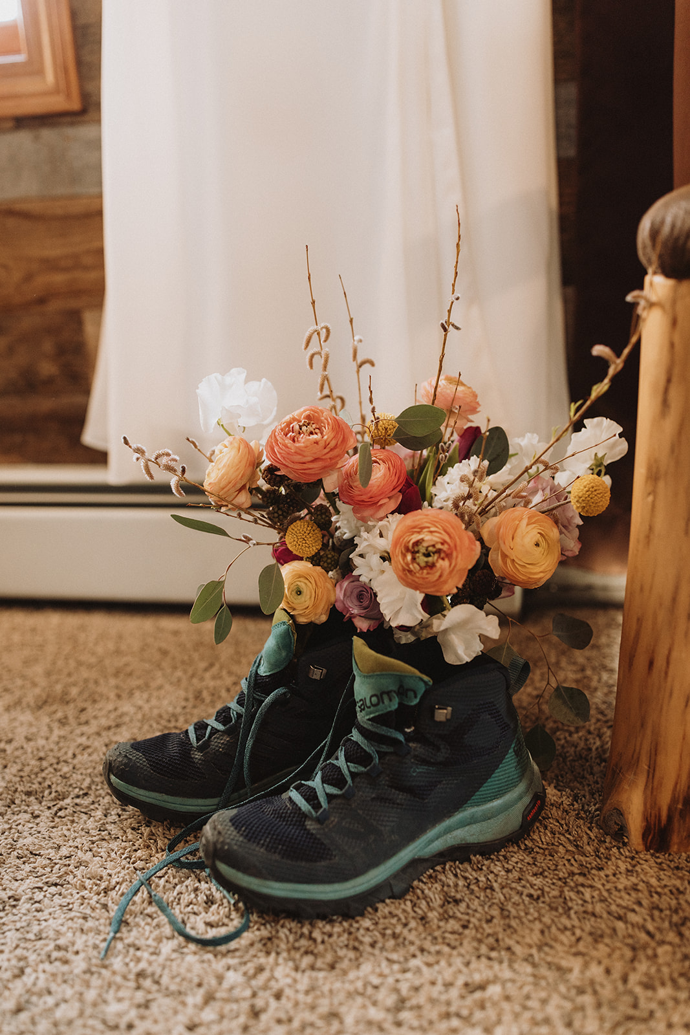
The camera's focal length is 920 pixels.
Query: the pair of hiking boot or pixel <487, 170> nearer to camera
Result: The pair of hiking boot is the nearer one.
Query: The flower bouquet — depth? In cm, please.
Result: It's about 71.2 cm away.
Query: what is distance between the flower bouquet at <400, 505> and the boot rubber sole at <401, 865>
In cm, please.
Result: It's about 26.4 cm.
Query: Say the depth of the boot rubber sole at <401, 865>. In cm, please.
Result: Around 66.0 cm.
